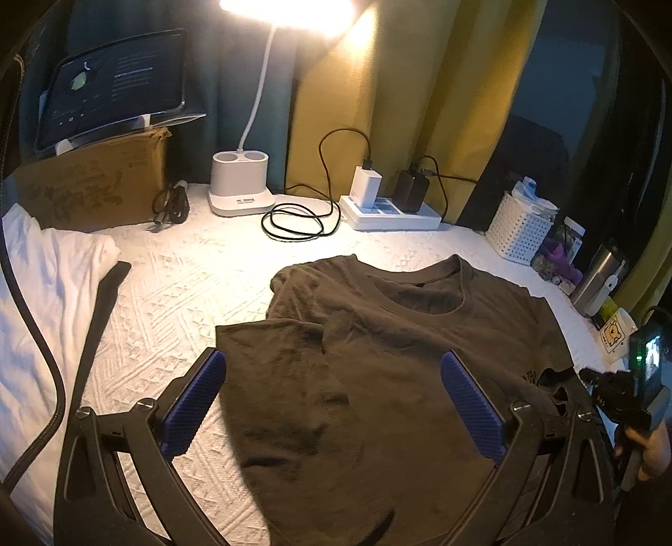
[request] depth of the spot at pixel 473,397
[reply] 74 millimeters.
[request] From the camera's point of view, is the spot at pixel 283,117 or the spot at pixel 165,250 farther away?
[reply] The spot at pixel 283,117.
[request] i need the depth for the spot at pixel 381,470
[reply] 145 millimeters.
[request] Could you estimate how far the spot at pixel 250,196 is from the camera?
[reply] 378 millimeters.
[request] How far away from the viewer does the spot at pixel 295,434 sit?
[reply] 145 millimeters.
